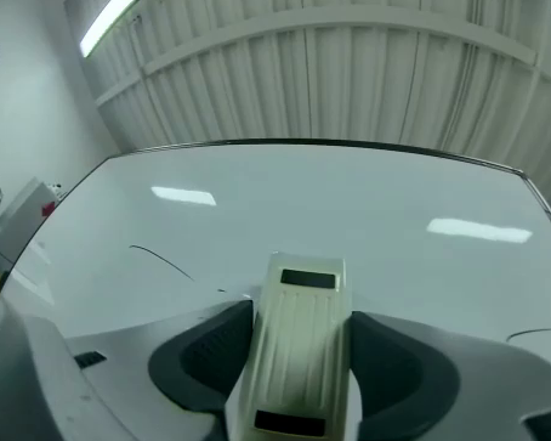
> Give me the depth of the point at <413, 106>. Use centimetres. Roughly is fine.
89
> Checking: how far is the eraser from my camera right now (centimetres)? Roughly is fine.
8
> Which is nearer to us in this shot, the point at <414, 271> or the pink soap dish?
can't see any pink soap dish
